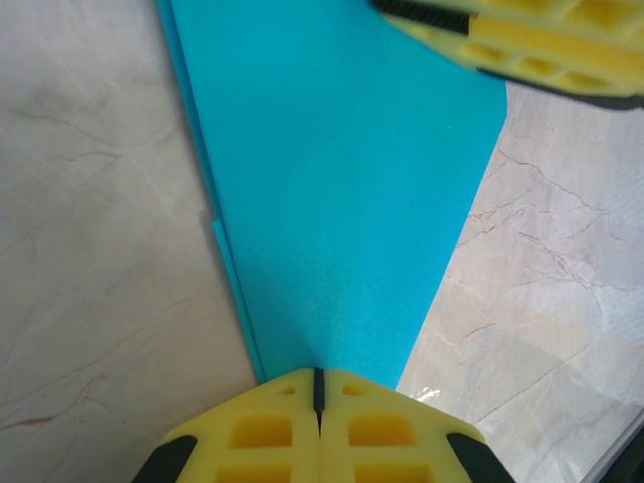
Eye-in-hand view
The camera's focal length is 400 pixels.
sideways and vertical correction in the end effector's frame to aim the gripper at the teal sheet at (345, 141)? 0.6 cm to the right, then 5.5 cm up
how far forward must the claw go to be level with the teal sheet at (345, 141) 1.9 cm
